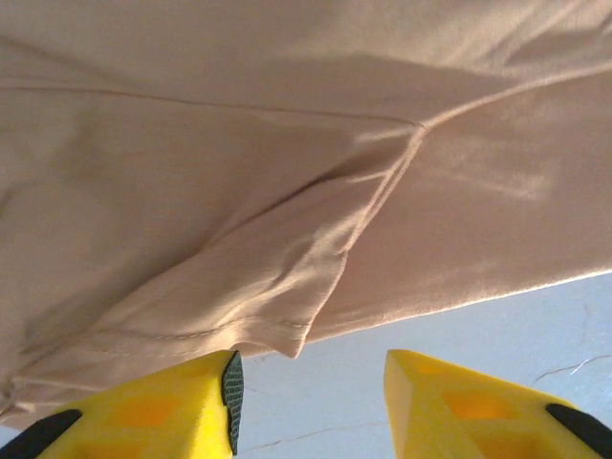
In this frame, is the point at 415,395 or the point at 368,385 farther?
the point at 368,385

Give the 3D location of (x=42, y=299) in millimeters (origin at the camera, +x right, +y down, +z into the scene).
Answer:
(-95, 25, 134)

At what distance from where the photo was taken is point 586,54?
0.107 metres

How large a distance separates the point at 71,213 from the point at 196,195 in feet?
0.136

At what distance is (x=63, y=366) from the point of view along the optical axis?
0.473 feet

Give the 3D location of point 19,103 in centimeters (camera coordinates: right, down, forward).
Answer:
(-8.2, -3.6, 10.7)

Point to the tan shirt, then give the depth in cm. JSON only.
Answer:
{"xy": [240, 172], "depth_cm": 11.5}

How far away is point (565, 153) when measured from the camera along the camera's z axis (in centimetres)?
12.0

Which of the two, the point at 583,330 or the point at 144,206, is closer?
the point at 144,206

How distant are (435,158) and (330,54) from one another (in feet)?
0.150

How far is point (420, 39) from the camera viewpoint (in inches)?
3.98

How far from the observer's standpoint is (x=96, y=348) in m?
0.137

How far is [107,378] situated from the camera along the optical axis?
141mm

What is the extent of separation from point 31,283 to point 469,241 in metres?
0.154

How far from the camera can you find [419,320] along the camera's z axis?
0.482 feet

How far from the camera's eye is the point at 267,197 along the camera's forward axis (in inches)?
4.63

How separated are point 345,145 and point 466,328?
0.091 metres

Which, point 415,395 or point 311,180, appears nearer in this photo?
point 415,395
